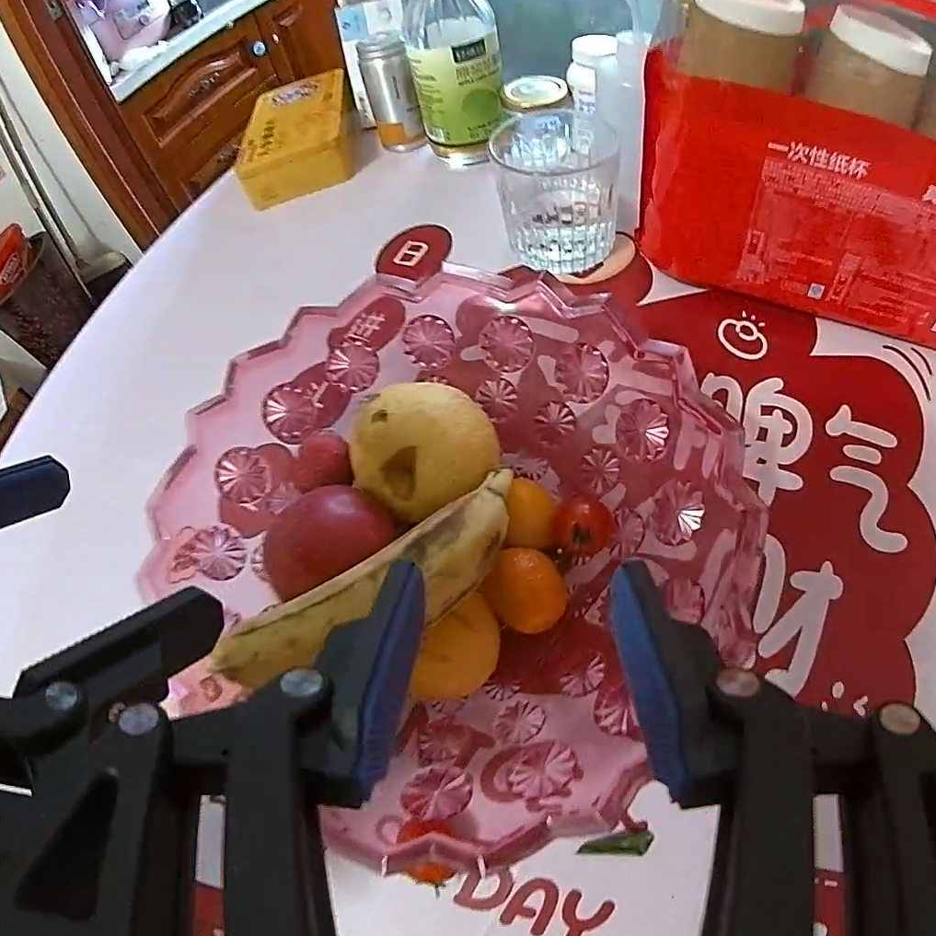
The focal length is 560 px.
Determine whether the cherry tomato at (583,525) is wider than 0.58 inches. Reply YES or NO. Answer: YES
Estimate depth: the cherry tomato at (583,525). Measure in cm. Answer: 24.0 centimeters
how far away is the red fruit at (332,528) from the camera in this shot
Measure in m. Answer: 0.222 meters
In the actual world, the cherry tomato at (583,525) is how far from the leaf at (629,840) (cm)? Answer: 15.3 centimeters
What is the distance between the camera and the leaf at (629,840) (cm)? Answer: 20.3 centimeters
